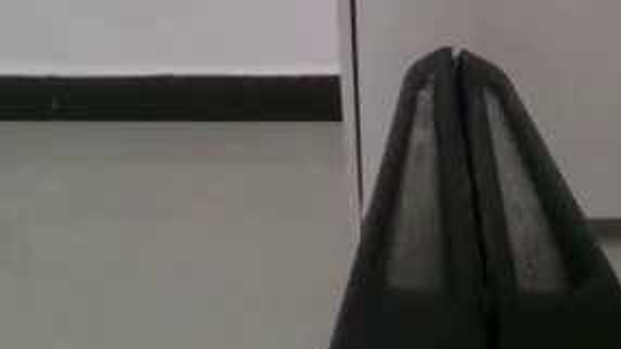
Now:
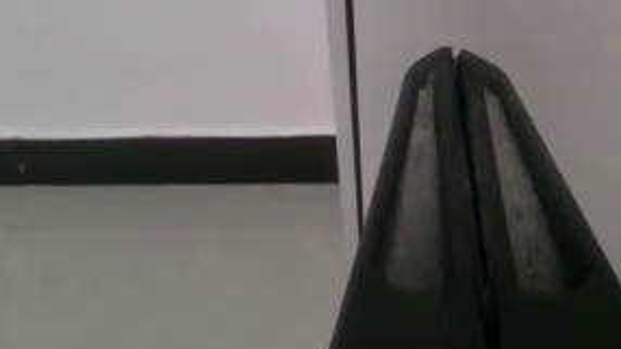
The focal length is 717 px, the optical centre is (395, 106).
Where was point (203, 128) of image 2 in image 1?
[218, 68]
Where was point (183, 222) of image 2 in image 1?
[200, 151]
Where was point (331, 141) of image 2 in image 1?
[335, 81]
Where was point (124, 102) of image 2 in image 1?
[149, 42]
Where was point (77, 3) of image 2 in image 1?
out of view
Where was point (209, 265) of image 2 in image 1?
[223, 187]
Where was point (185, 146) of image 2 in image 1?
[202, 83]
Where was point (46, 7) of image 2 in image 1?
out of view
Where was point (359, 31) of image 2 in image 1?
out of view
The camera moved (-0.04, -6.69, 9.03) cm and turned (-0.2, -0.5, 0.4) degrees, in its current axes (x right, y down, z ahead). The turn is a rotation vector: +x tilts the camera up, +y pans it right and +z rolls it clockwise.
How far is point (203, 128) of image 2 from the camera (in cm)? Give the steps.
Match in image 1: (218, 68)
Lens distortion: small
Without the rotation = (218, 68) rotated by (0.2, 0.5, -0.4) degrees = (224, 67)
Shift in y = 67 - 128 = -61 px
Pixels from centre = 67 - 106 = -39 px
Depth = (focal length * move down - pixels from centre * move ahead) / shift = (717 * (-6.69) - (-39) * 9.03) / (-61) = (-4796.73 - (-352.17)) / (-61) = -4444.56 / (-61) = 72.9 cm
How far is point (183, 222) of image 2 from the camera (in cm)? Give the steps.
Match in image 1: (200, 151)
Lens distortion: small
Without the rotation = (200, 151) rotated by (0.2, 0.5, -0.4) degrees = (207, 150)
Shift in y = 150 - 222 = -72 px
Pixels from centre = 150 - 106 = 44 px
Depth = (focal length * move down - pixels from centre * move ahead) / shift = (717 * (-6.69) - 44 * 9.03) / (-72) = (-4796.73 - 397.32) / (-72) = -5194.05 / (-72) = 72.1 cm
